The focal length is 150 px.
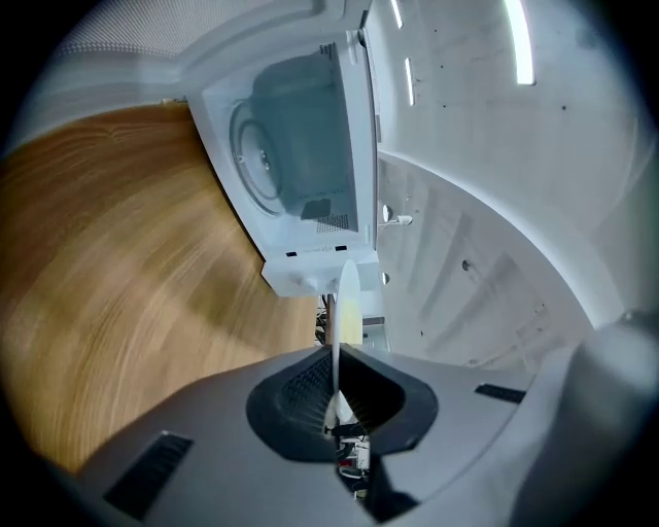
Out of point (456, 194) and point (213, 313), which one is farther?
point (456, 194)

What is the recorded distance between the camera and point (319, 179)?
0.405 m

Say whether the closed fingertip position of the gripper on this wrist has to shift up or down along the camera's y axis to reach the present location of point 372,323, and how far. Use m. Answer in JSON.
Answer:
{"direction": "down", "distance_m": 2.296}

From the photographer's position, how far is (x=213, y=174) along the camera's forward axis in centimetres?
20.2

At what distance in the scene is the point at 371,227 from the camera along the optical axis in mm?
258

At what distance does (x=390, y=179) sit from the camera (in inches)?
231.57

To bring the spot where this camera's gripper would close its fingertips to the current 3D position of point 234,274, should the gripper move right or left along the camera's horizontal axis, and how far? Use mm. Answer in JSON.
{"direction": "left", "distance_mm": 184}

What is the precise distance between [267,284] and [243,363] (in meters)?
0.186

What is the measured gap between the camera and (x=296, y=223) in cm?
34.2

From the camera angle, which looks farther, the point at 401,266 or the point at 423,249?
the point at 401,266

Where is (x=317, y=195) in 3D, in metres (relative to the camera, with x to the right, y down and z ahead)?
(-0.040, -0.219, 0.434)

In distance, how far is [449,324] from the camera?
363.4cm

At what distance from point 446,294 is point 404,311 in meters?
2.570

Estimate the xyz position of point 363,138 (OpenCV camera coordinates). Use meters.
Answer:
(0.041, -0.163, 0.158)

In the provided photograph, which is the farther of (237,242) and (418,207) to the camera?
(418,207)

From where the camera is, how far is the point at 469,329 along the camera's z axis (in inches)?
110.44

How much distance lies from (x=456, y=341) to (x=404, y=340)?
250.9 centimetres

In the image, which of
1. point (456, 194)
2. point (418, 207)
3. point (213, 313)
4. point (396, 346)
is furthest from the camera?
point (396, 346)

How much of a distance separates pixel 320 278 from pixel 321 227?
10.3 cm

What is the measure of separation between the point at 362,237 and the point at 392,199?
7051 mm

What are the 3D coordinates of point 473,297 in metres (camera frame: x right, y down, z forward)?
(3.114, 0.641, 2.685)

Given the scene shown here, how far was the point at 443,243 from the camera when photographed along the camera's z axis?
3.522 meters

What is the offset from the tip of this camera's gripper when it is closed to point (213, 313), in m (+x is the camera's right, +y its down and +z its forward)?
(-0.186, 0.015, 0.090)

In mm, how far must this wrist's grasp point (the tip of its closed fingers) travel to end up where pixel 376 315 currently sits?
6923

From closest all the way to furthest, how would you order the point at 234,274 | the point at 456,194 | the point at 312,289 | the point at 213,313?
the point at 213,313 → the point at 234,274 → the point at 312,289 → the point at 456,194

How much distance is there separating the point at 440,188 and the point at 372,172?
2063mm

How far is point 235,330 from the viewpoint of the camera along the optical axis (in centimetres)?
24.0
